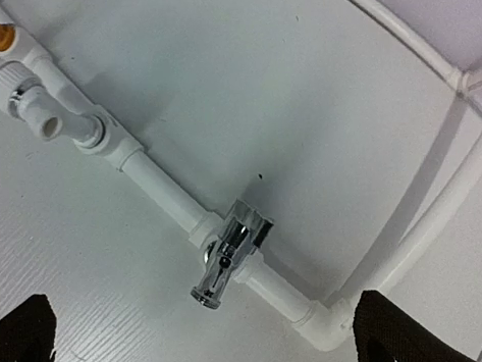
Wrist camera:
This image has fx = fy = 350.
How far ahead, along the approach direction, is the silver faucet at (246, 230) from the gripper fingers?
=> 10.5 centimeters.
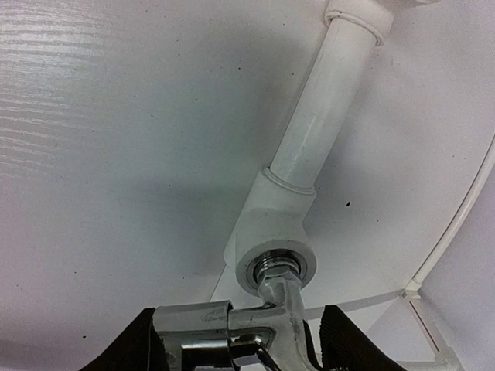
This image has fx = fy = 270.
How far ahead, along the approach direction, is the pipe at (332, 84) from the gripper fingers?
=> 6.3 centimeters.
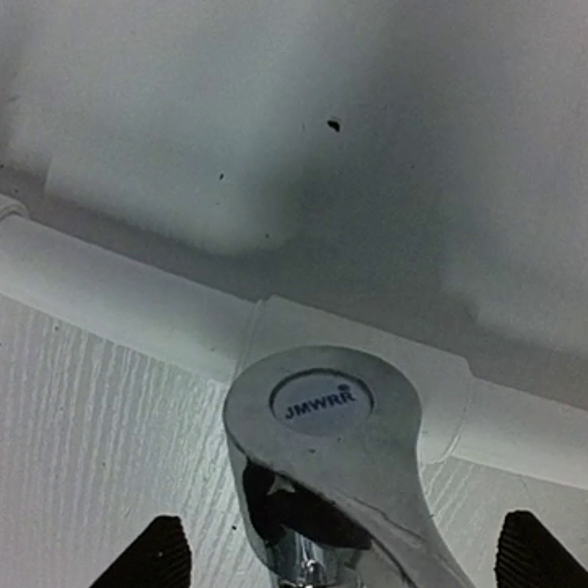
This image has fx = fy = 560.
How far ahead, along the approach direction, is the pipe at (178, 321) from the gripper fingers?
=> 6.6 centimeters.
